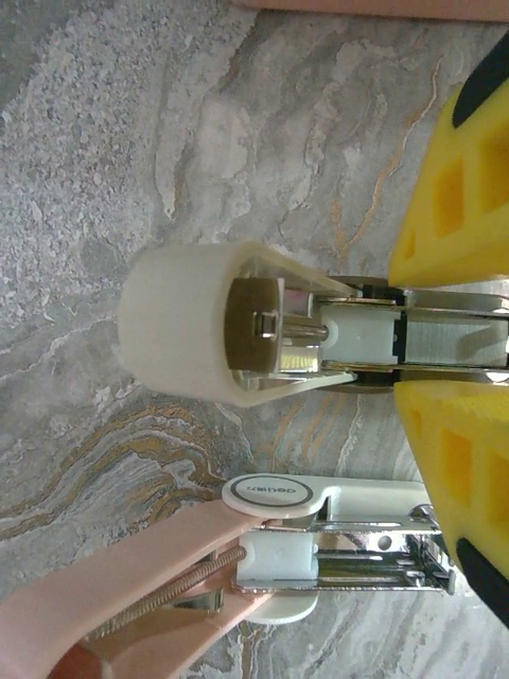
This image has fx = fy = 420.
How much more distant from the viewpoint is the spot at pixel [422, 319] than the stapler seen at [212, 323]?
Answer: 5.4 cm
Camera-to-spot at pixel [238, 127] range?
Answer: 12.0 cm
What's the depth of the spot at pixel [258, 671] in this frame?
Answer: 12.0 cm
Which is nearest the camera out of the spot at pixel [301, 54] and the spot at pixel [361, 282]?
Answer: The spot at pixel [361, 282]
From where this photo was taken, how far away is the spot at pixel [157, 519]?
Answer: 12.0 cm
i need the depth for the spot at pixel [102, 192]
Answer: 12.1 cm
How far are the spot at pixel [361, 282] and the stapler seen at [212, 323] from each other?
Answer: 6.1 cm
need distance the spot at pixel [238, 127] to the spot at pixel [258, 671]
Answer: 15.9 cm
